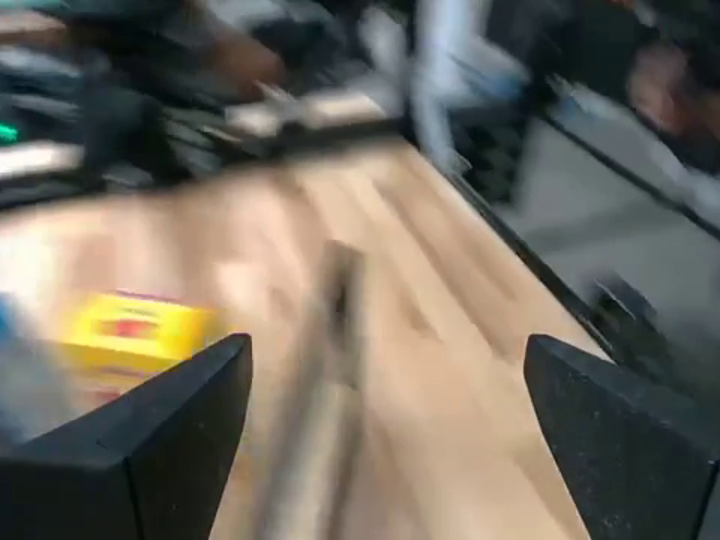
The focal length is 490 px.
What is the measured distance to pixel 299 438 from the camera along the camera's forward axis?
0.34m

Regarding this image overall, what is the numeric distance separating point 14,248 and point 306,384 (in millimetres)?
422

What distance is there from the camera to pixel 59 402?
11.11 inches

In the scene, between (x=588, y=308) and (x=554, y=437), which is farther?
(x=588, y=308)

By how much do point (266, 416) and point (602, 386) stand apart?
0.35m

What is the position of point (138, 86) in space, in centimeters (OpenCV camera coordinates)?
(-17.5, -14.5, 37.9)

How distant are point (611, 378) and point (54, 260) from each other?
0.62m

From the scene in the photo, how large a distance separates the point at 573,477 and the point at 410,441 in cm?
30.7

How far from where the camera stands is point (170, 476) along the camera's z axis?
6.7 centimetres

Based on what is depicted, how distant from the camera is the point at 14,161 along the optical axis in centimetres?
69.4

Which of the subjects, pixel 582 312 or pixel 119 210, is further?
pixel 119 210

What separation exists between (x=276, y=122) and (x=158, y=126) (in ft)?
1.19

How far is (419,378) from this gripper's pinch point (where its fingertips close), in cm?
33.0

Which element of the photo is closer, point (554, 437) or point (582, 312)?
point (554, 437)

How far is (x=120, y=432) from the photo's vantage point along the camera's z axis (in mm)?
61

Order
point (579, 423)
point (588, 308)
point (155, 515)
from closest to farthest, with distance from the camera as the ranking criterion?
1. point (155, 515)
2. point (579, 423)
3. point (588, 308)

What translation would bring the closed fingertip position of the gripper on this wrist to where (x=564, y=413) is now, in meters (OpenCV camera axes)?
(0.030, 0.007, -0.019)

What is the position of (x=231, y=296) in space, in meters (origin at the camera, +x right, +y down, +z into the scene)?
(-0.135, 0.028, 0.509)

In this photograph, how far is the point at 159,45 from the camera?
0.37m

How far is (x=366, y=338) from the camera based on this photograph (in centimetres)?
46.3

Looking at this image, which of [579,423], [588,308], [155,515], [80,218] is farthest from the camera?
[80,218]

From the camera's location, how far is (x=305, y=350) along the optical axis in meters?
0.45

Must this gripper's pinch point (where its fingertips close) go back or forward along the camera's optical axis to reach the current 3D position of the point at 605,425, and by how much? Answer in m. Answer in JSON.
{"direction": "back", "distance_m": 0.030}

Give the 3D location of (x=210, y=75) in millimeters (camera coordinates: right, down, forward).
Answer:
(-125, -162, 403)

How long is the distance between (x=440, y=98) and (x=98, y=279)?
0.49m

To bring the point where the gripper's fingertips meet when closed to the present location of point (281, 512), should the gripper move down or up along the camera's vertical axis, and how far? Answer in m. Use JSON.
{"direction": "down", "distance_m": 0.133}

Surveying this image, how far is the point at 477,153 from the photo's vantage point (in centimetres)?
77.9
